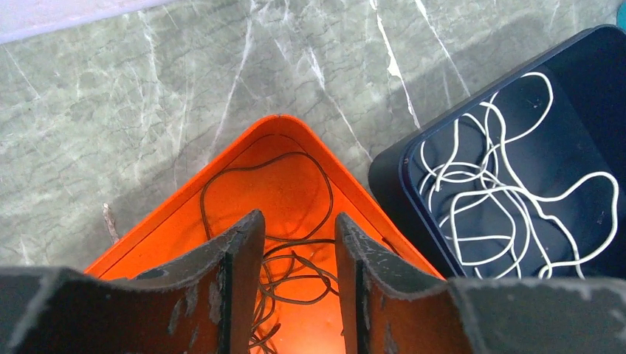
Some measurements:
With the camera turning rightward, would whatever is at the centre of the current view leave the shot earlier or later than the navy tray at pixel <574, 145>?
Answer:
earlier
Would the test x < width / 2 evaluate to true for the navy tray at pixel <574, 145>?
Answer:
no
